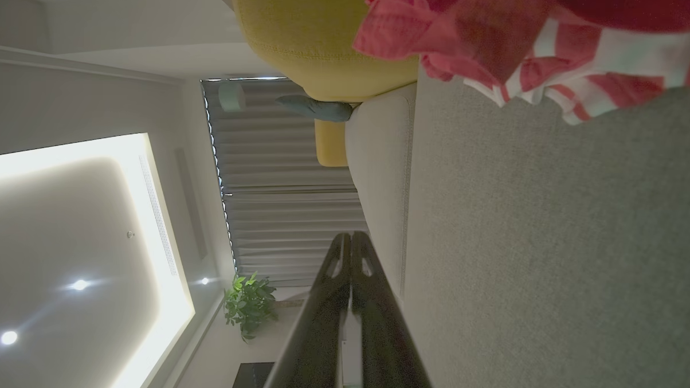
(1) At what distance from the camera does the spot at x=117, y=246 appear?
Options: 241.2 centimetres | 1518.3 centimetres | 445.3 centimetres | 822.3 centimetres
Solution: 241.2 centimetres
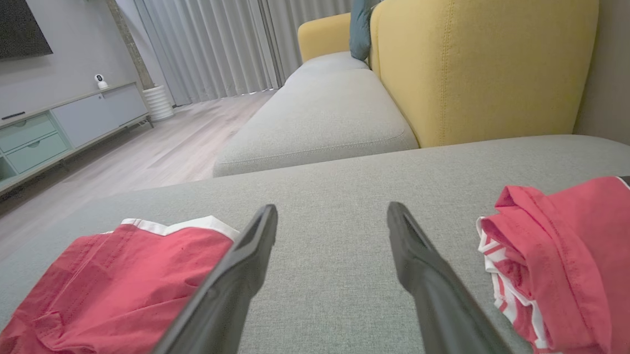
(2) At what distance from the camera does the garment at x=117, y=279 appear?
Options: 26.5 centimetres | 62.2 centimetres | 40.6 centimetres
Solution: 26.5 centimetres
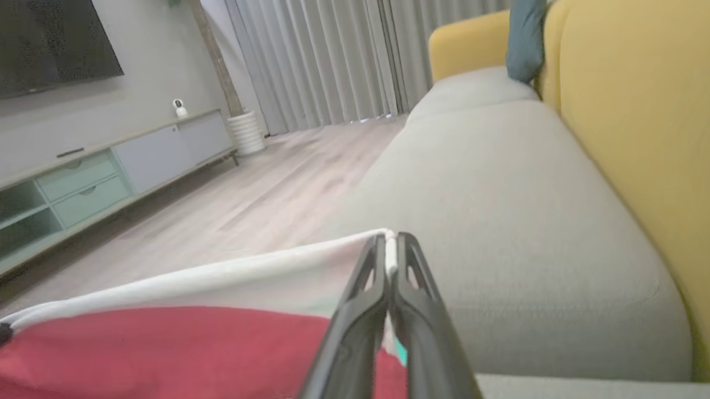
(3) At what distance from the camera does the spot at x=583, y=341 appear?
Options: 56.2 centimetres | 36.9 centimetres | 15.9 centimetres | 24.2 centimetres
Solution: 36.9 centimetres
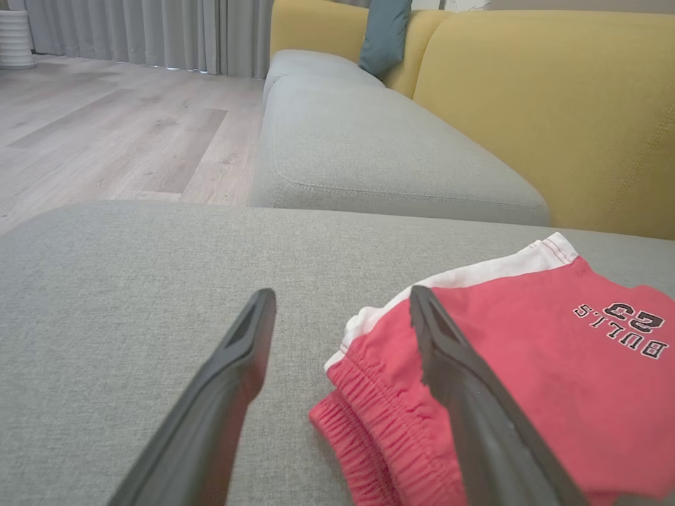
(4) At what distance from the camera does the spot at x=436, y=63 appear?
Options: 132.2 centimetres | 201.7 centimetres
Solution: 132.2 centimetres
